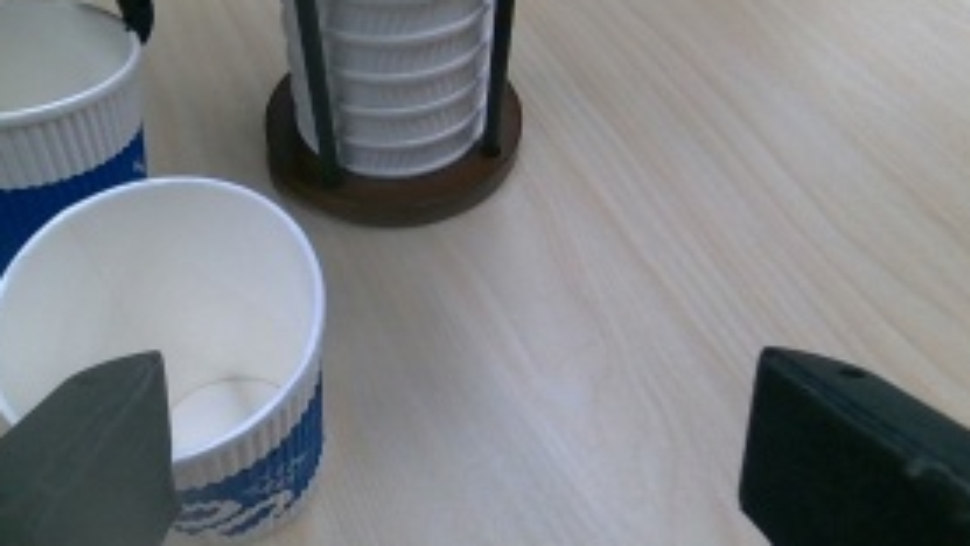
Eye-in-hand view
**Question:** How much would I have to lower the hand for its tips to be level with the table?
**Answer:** The drop is 13.3 cm.

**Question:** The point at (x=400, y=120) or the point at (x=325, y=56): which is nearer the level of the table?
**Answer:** It's the point at (x=400, y=120).

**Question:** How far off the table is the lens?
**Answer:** It's 23.2 cm up.

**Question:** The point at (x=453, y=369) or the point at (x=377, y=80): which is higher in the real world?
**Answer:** The point at (x=377, y=80) is higher.

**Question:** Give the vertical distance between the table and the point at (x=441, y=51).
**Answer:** It's 6.8 cm up.

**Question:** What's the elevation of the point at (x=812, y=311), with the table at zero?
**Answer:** Its height is 0.0 cm.

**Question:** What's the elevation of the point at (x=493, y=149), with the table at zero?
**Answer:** It's 1.7 cm up.

